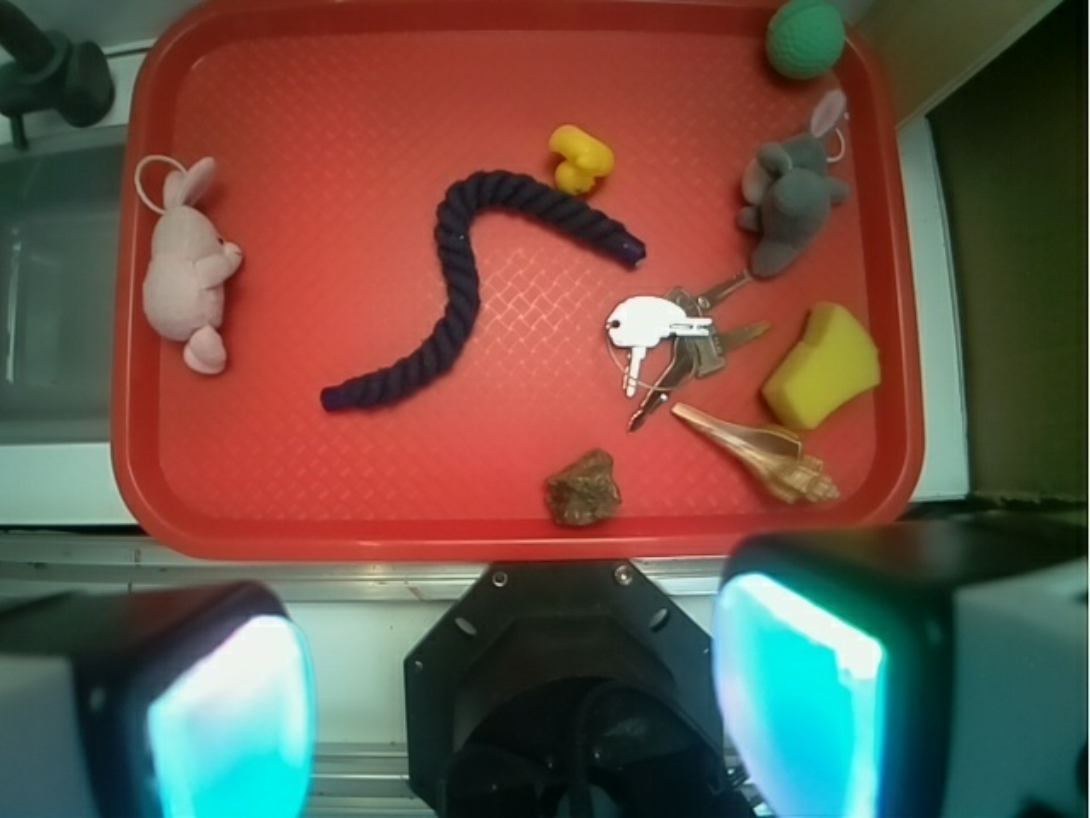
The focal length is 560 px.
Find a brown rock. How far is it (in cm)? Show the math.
Location: (581, 489)
Edge pixels: (546, 496), (614, 482)
Size in the image = √((614 − 546)² + (496 − 482)²) = 69 px
Real size ≈ 3.4 cm
Distance = focal length × real size ÷ size in the image = 560 × 3.4 ÷ 69 = 27.6 cm
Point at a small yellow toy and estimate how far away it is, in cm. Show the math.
Location: (581, 157)
Edge pixels: (551, 135), (598, 182)
Size in the image = √((598 − 551)² + (182 − 135)²) = 66 px
Real size ≈ 3.3 cm
Distance = focal length × real size ÷ size in the image = 560 × 3.3 ÷ 66 = 28.0 cm
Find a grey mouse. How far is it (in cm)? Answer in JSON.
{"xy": [787, 196], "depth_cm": 25.1}
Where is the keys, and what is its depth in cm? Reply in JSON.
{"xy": [659, 333], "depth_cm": 28.1}
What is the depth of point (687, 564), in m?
0.279
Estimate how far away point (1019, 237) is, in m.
0.268
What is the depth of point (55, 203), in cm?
29.0
